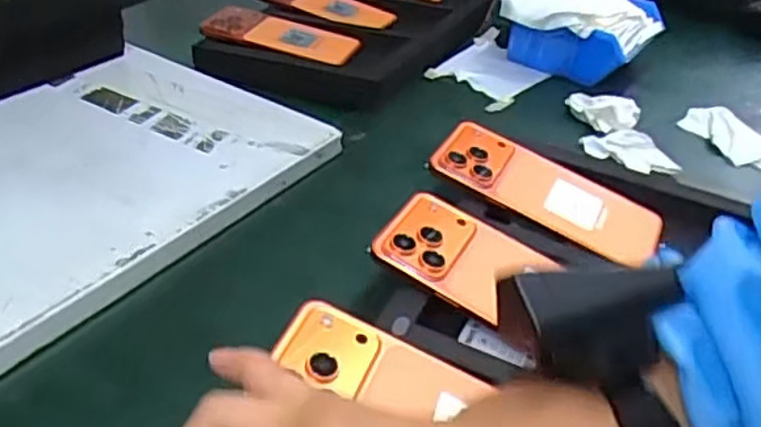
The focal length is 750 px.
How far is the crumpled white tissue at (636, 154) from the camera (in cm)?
65.9
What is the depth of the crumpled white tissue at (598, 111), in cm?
70.0
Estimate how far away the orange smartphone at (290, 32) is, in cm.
81.0
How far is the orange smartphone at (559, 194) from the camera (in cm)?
55.2
